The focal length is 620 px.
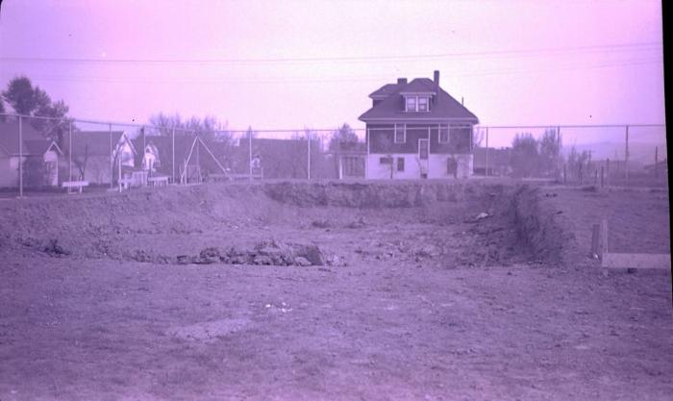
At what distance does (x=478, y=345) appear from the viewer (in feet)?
22.0

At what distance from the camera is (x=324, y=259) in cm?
1435

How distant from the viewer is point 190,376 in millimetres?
5680

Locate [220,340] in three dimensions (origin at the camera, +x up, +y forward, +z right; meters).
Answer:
(-1.54, 6.84, -1.27)

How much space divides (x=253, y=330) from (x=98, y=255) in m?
7.49

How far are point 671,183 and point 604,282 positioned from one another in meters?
6.05

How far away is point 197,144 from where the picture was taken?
28.5 metres

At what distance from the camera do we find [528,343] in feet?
22.1

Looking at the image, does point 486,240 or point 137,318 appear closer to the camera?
point 137,318

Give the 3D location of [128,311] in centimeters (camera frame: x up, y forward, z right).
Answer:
(-145, 816, -272)

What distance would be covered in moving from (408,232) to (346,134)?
53.3ft

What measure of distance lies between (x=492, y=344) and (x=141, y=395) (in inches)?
144

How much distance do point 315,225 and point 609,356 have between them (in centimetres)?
1861

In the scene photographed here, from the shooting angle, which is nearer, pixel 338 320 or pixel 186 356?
pixel 186 356

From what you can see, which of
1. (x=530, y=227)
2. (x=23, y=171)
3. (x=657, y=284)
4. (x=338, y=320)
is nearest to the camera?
(x=338, y=320)

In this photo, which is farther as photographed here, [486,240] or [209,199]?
[209,199]

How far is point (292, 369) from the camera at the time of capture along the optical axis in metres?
5.87

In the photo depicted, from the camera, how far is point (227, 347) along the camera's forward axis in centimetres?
658

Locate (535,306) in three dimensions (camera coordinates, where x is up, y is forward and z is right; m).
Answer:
(-1.47, 8.63, 2.75)

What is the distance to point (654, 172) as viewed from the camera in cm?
2400

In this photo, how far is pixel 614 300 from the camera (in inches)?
351

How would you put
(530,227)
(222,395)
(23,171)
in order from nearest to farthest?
1. (222,395)
2. (530,227)
3. (23,171)

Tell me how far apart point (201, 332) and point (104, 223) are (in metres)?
10.9
